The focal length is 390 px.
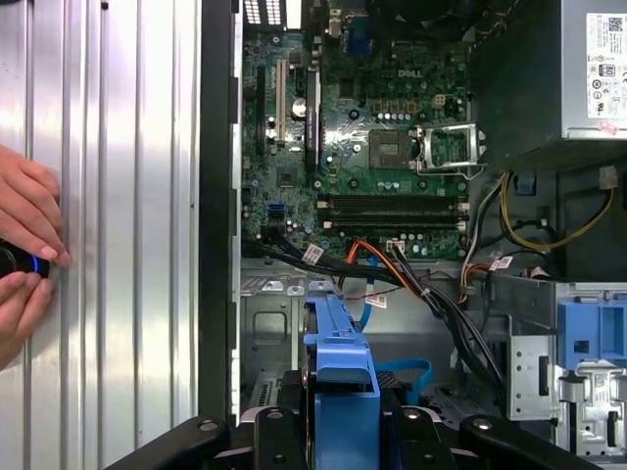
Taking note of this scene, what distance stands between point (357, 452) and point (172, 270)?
0.350 meters

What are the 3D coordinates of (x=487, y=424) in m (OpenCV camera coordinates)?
(0.050, 0.052, 0.109)

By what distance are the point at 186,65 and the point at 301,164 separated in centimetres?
17.4

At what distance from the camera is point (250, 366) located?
0.423m

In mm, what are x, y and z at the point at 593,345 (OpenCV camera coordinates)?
(197, 74, 269)

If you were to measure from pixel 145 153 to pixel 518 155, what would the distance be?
37.8 cm

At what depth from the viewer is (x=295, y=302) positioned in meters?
0.425

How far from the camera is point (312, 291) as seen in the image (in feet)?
0.875

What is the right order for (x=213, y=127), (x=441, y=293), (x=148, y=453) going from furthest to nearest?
(x=441, y=293), (x=213, y=127), (x=148, y=453)

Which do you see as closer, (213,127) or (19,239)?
(213,127)

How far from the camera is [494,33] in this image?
0.376m

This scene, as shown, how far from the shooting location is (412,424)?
0.349 ft

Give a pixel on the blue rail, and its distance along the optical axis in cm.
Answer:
(338,368), 12.7 cm

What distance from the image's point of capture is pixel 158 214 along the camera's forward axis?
1.407 feet

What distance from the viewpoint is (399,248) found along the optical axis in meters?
0.393

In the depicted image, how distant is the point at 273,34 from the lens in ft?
1.365

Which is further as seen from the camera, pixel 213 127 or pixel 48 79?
pixel 48 79

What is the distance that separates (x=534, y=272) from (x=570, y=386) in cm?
12.1
